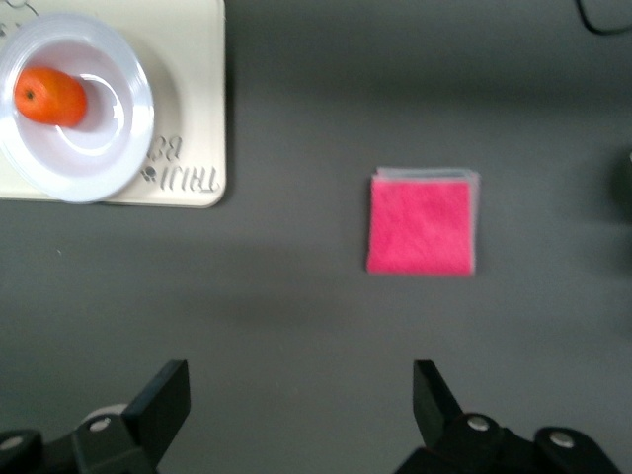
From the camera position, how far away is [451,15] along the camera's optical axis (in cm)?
41.4

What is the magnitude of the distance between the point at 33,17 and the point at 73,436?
1.928ft

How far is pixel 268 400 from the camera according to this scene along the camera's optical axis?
521 mm

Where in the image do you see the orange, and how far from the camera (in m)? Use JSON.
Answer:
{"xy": [49, 96], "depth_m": 0.437}

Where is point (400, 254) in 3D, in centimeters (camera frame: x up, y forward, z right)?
(-1.9, 44.5, 9.4)

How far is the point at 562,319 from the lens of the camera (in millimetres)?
447

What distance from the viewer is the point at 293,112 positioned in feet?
1.49

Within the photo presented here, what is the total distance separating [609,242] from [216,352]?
19.68 inches

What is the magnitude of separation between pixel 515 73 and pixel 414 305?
0.29 meters

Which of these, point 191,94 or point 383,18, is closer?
point 383,18

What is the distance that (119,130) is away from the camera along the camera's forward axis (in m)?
0.49

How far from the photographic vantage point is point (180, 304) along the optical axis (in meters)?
0.52

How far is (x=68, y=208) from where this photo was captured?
0.52 m

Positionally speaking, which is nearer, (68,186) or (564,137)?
(564,137)

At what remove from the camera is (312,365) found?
50.3 centimetres

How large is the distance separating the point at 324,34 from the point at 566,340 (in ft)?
1.50

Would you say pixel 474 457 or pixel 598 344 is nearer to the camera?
pixel 474 457

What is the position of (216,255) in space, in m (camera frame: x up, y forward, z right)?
(-0.022, 0.498, -0.134)

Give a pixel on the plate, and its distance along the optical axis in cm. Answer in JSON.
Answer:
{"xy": [114, 159], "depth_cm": 49.6}
